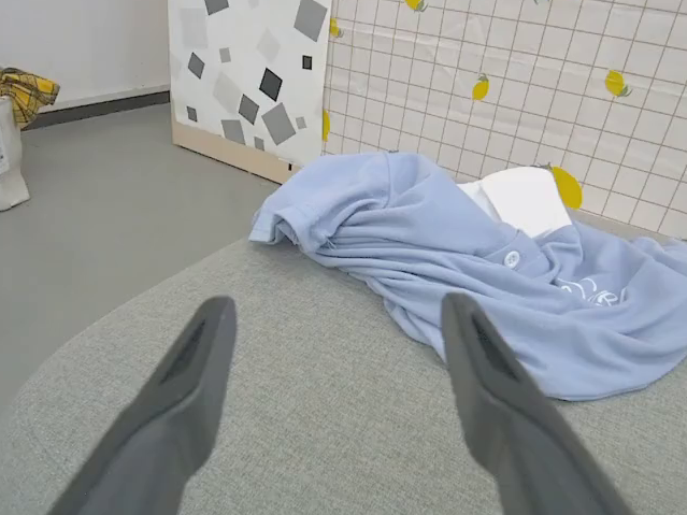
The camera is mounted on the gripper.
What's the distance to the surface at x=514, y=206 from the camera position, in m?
Close to 0.416 meters.
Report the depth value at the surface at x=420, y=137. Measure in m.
Its depth is about 1.148 meters.
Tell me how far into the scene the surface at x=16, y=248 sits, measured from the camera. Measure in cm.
It's roughly 106.8 centimeters from the lens.
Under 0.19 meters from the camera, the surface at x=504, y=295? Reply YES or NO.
NO
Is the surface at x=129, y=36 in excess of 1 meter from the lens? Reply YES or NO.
YES
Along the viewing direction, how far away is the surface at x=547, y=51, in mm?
The surface at x=547, y=51 sits about 955 millimeters away.
